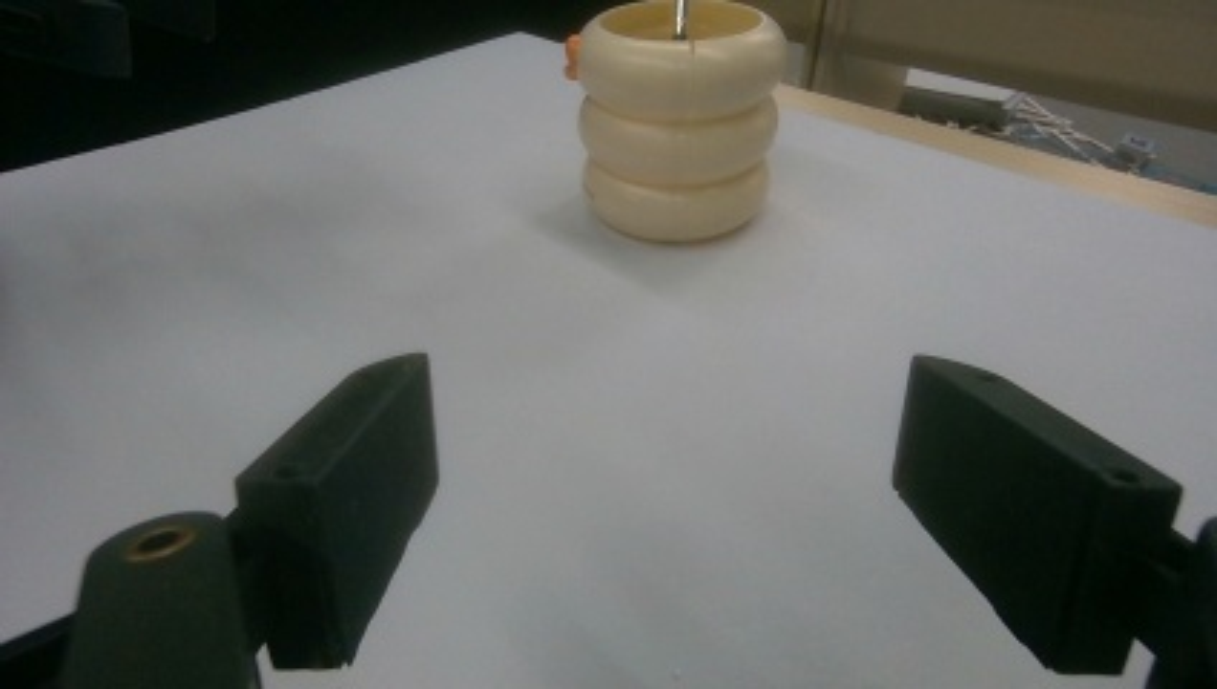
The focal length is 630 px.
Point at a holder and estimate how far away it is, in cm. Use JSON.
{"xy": [681, 119], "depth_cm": 28.1}
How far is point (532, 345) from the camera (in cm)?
27.3
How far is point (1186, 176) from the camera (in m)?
1.681
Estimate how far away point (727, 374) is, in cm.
25.5
